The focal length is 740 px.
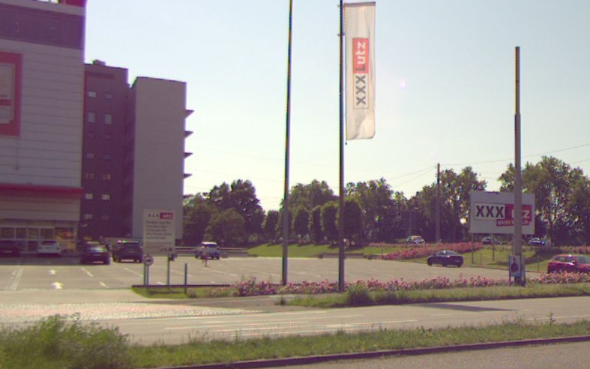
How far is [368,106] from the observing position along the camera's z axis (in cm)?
2873

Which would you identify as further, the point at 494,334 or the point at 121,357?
the point at 494,334

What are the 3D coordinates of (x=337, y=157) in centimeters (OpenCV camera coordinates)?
(171, -98, 2877)

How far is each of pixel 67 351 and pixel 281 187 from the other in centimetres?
2693

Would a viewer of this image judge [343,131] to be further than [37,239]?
No

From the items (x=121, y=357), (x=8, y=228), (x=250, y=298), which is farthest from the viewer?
(x=8, y=228)

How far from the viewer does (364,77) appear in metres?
28.9

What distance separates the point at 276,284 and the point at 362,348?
19.2 m

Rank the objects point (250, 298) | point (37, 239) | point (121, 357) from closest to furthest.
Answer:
point (121, 357) → point (250, 298) → point (37, 239)

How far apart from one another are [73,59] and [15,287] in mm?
57778

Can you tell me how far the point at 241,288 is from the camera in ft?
88.8

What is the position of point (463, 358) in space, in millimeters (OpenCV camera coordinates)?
(1907, 1903, 8176)

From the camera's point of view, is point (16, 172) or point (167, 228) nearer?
point (167, 228)

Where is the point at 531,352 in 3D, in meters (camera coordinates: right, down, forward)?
(2.79, 1.92, 8.37)

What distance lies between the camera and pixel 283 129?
35.3 meters

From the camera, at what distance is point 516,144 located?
30.3 meters

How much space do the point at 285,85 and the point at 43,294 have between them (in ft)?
46.1

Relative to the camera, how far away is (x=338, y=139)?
2892 cm

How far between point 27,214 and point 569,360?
79564mm

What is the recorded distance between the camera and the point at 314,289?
23.8m

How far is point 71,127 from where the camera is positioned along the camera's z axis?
83.5 meters

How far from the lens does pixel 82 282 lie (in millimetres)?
33078

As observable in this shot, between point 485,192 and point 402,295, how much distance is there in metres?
53.8
